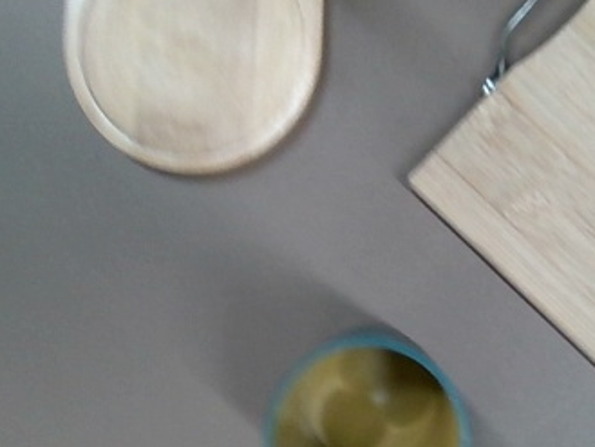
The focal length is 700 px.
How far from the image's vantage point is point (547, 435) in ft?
1.16

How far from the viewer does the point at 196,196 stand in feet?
1.28

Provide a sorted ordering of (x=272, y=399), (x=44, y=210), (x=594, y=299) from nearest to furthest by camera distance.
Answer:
1. (x=594, y=299)
2. (x=272, y=399)
3. (x=44, y=210)

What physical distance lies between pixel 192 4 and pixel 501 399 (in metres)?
0.27

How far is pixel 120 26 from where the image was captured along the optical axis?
39.5 centimetres

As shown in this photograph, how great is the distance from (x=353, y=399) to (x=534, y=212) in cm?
13.6

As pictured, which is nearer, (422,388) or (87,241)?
(422,388)

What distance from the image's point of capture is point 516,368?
14.10 inches

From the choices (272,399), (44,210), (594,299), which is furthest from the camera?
(44,210)

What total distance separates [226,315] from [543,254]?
0.560ft

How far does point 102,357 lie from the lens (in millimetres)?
392

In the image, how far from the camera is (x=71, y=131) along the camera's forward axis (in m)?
0.40

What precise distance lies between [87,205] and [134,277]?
0.155 feet

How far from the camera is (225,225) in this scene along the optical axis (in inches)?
15.25

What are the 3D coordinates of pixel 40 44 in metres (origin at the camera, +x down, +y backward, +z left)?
(-0.096, -0.411, 0.138)

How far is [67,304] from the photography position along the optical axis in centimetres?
39.7

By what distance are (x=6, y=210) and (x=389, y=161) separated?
212 millimetres

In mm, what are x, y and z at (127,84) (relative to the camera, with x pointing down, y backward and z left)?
(-73, -392, 88)

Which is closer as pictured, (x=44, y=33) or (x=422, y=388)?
(x=422, y=388)

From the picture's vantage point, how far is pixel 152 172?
39.5 centimetres

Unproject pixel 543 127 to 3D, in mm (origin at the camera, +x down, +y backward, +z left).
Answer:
(-49, -352, -126)

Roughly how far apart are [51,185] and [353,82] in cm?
17.4

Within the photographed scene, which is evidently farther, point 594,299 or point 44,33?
point 44,33
